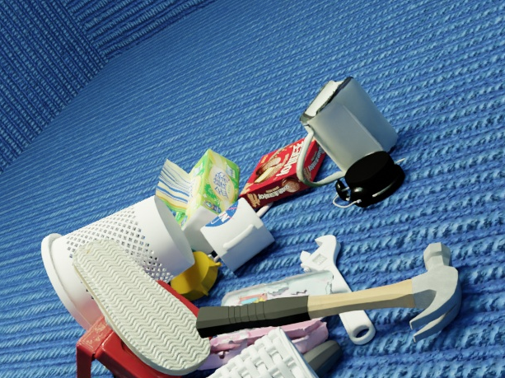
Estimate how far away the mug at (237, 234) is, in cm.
126.2
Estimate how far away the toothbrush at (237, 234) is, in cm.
137.2
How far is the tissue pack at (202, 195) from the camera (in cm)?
140.5
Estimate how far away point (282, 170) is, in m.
1.394
